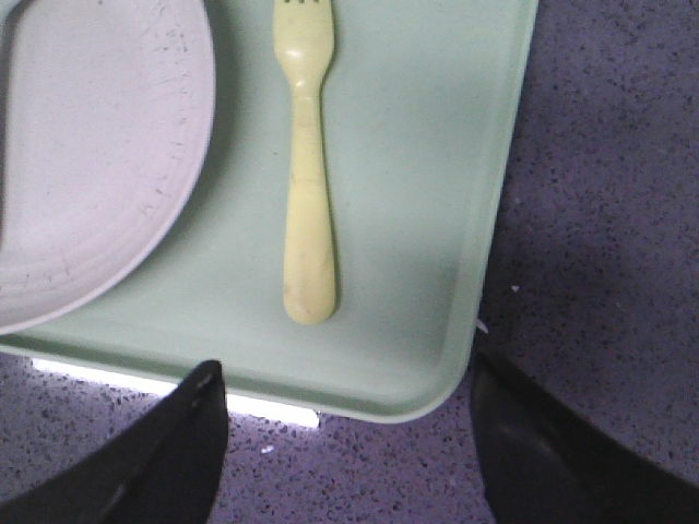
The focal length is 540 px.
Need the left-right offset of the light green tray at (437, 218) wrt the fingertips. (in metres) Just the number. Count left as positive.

-0.036

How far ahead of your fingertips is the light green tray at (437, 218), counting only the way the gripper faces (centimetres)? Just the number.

12.9

